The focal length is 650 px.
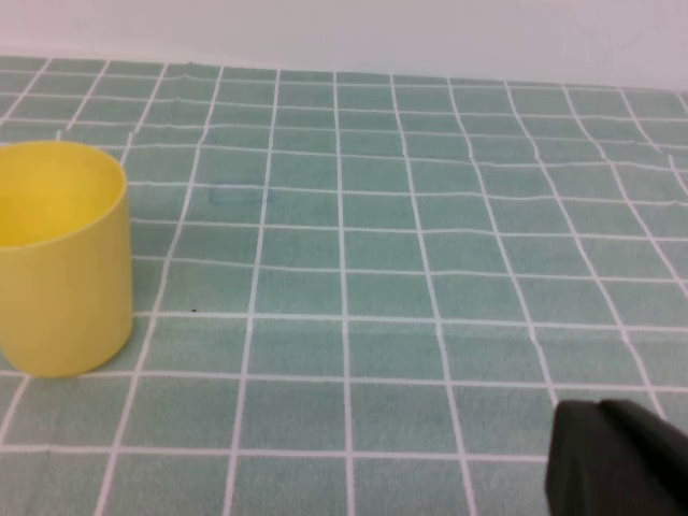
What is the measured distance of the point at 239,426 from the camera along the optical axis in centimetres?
28.6

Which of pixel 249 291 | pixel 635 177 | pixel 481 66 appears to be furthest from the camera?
pixel 481 66

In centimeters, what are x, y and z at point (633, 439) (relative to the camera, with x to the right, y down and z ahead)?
(4.3, 2.5, 9.4)

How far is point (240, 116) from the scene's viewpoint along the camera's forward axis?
50.5 centimetres

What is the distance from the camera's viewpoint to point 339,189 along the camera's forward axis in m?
0.436

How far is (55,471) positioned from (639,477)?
24.2 cm

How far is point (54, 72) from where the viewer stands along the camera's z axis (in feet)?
1.787

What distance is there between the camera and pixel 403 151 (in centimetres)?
48.2

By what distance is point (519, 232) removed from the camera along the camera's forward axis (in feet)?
1.354

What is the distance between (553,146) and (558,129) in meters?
0.031

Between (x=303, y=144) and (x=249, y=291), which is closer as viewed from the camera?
(x=249, y=291)

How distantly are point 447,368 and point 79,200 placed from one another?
0.193 m

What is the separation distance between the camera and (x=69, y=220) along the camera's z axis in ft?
1.020

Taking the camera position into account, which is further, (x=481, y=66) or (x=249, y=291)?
(x=481, y=66)

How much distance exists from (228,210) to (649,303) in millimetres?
254

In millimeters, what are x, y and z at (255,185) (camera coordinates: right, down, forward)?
(-54, -54, 433)

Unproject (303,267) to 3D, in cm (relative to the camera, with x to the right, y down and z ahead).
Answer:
(-1.8, 0.1, 37.2)

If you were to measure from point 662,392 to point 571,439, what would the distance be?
0.253 m

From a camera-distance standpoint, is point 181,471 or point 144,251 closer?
point 181,471

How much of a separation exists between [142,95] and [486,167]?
0.277 metres

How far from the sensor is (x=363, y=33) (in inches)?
22.15

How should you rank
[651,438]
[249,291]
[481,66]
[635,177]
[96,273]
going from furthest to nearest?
[481,66] → [635,177] → [249,291] → [96,273] → [651,438]

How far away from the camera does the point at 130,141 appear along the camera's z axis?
1.527 feet
